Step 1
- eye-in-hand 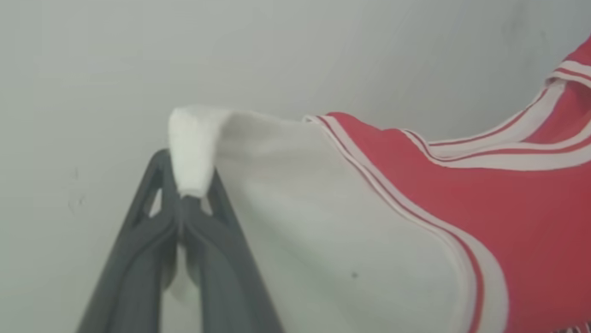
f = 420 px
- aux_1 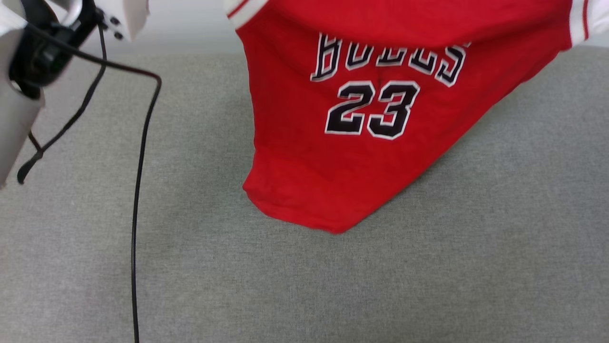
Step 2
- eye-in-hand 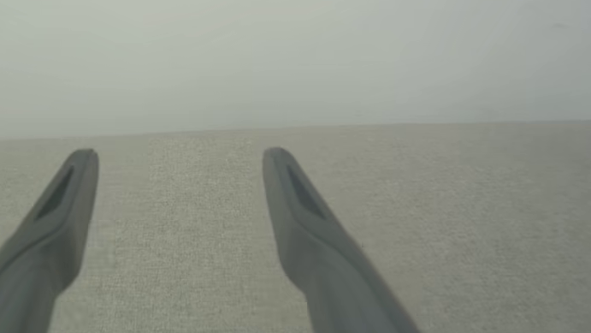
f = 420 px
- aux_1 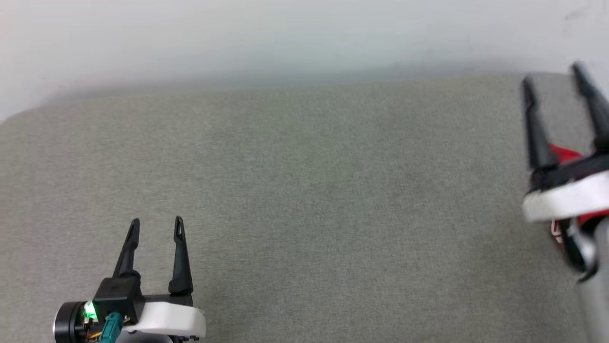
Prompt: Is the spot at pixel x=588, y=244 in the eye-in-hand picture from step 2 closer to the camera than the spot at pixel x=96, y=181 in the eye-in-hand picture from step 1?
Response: yes

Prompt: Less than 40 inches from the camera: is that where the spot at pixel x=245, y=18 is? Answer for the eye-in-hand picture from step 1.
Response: yes

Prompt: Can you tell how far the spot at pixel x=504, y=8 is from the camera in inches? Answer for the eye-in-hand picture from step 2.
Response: 24.7

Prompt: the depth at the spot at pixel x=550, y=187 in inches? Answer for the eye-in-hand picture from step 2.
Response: 15.4

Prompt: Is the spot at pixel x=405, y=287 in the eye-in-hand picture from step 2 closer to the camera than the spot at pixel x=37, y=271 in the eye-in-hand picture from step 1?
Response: yes

